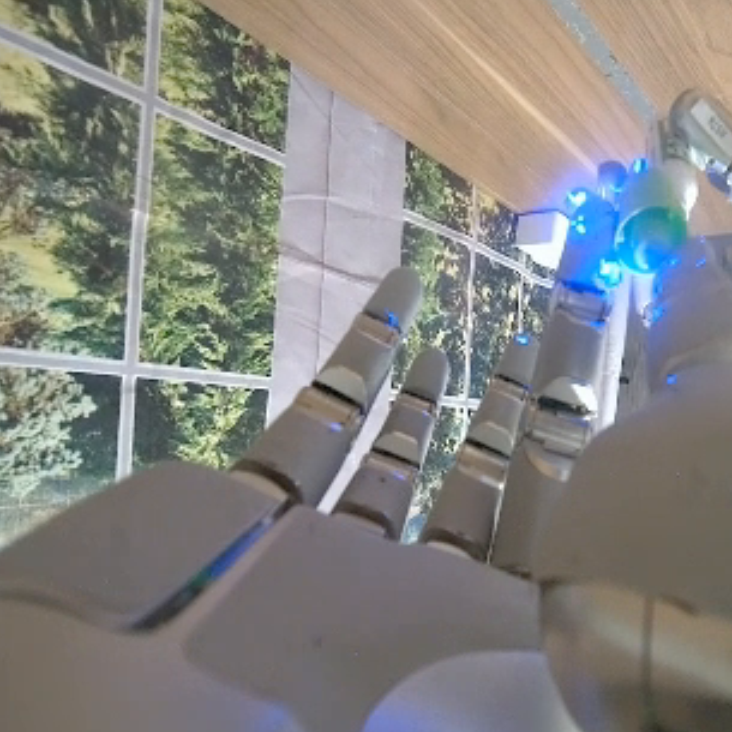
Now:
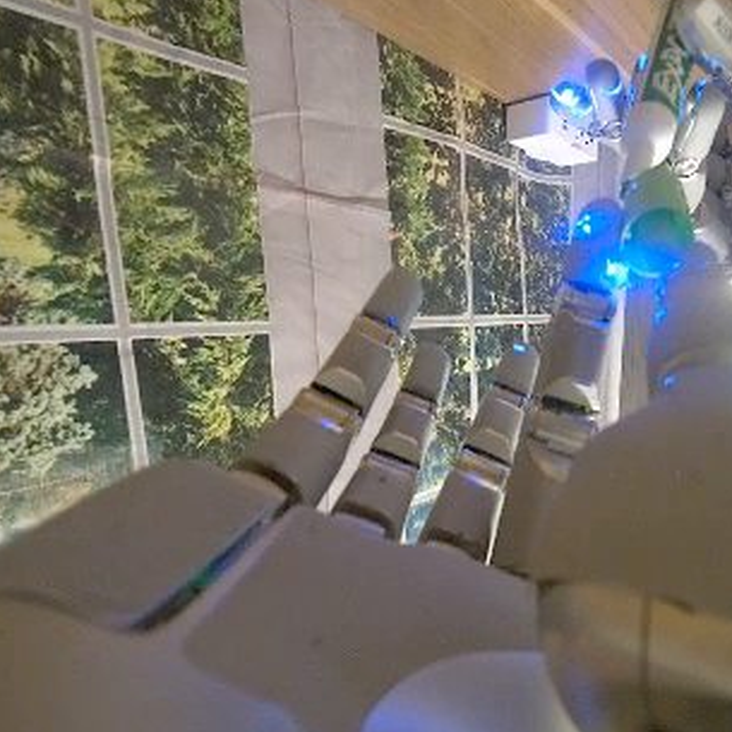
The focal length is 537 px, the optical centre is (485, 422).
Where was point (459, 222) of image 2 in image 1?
[463, 310]
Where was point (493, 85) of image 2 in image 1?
[507, 196]
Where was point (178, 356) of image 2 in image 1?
[178, 399]
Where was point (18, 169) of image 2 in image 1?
[63, 212]
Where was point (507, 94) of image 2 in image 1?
[519, 206]
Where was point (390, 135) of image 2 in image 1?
[408, 227]
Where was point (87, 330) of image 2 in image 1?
[96, 362]
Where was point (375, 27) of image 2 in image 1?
[406, 135]
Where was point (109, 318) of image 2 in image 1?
[119, 354]
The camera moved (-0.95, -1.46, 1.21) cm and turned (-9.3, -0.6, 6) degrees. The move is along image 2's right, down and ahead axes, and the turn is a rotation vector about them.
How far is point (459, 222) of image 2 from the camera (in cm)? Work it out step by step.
Match in image 1: (463, 310)
Lens distortion: small, but non-square pixels can throw off triangulation
Estimated depth: about 68.5 cm
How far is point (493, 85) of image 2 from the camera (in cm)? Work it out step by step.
Match in image 1: (507, 196)
Lens distortion: small, but non-square pixels can throw off triangulation
Estimated depth: about 67.7 cm
